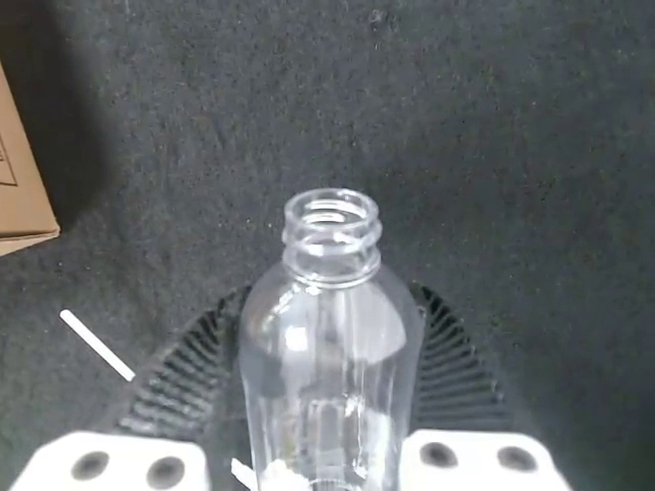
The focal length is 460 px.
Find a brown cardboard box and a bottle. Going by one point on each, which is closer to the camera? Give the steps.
Brown cardboard box: at (28, 222), depth ~ 16.9 cm
Bottle: at (331, 332), depth ~ 10.4 cm
Comparison: 10.4 < 16.9
Closer to the camera: bottle
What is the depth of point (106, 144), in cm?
18.5
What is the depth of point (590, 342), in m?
0.174
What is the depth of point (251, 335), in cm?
10.9
